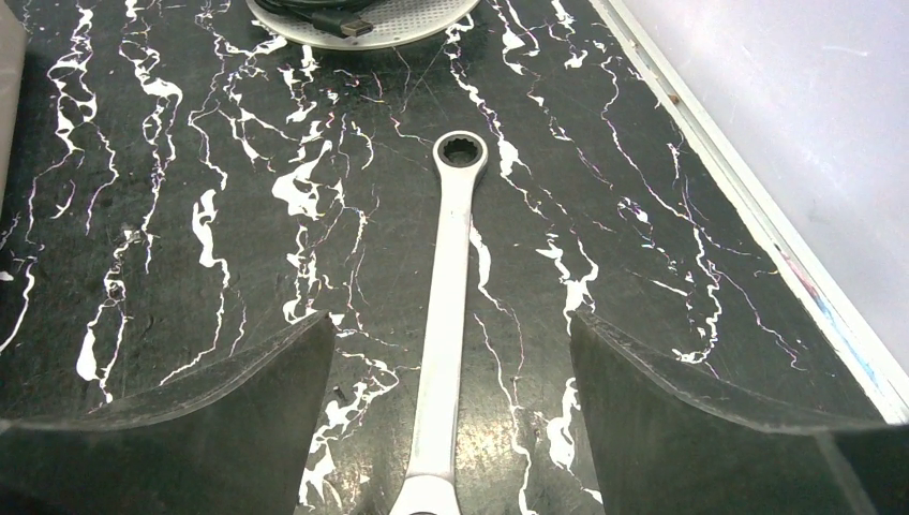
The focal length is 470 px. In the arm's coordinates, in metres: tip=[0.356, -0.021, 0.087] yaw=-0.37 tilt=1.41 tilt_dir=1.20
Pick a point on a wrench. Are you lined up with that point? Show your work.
Wrench: pixel (430, 488)
Spot straight below the gripper: (440, 379)
Error right in the picture ≈ -0.004 m
Error up in the picture ≈ -0.045 m
Picture right, in the arm's axes = (cos(yaw), sin(yaw)) = (cos(-0.37), sin(-0.37)) = (0.932, -0.362)
Picture up, in the arm's axes = (-sin(yaw), cos(yaw)) = (0.362, 0.932)
Move = error right × picture right + error up × picture up = -0.004 × (0.932, -0.362) + (-0.045) × (0.362, 0.932) = (-0.020, -0.040) m
New position = tip + move = (0.356, -0.021) + (-0.020, -0.040) = (0.336, -0.061) m
Length of the move = √((-0.020)² + (-0.040)²) = 0.045 m
Lined up (within 0.02 m)? 0.045 ≥ 0.02, so no
